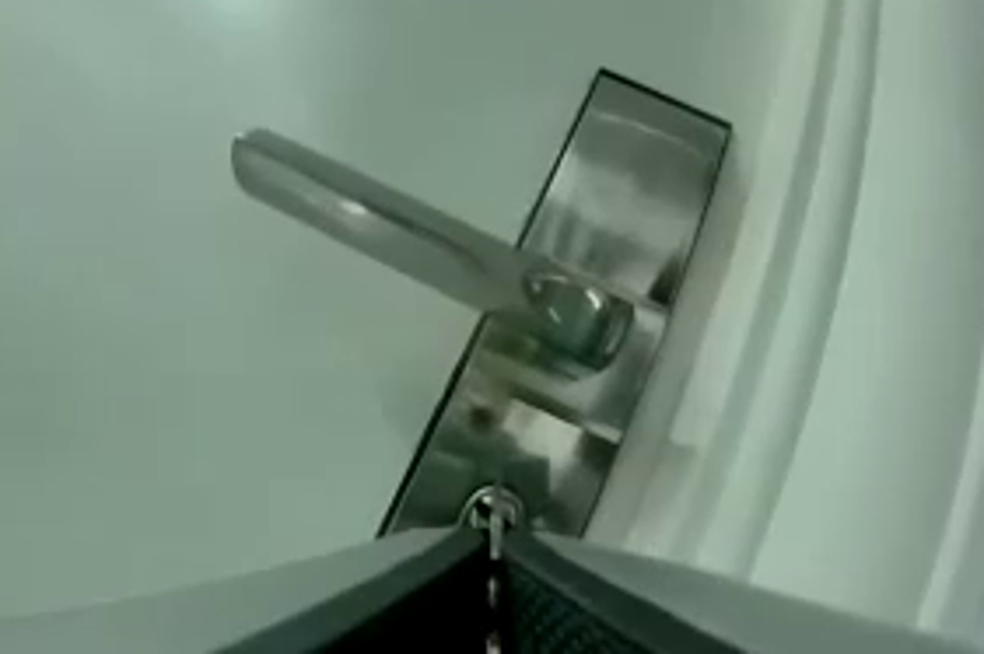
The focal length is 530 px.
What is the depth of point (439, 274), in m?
0.15
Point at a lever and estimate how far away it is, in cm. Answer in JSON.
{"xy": [537, 295], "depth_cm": 14.2}
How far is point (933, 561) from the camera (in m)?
0.13
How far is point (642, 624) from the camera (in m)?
0.07
